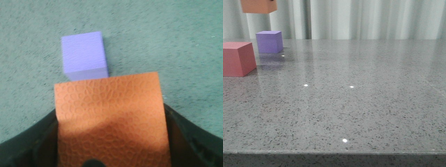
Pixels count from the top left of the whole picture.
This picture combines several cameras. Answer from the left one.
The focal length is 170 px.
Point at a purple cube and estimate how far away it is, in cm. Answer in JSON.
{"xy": [84, 55], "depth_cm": 24.5}
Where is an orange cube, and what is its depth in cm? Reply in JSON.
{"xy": [109, 115], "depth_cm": 9.4}
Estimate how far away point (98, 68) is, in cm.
23.9
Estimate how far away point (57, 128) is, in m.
0.09
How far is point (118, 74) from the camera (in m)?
0.30
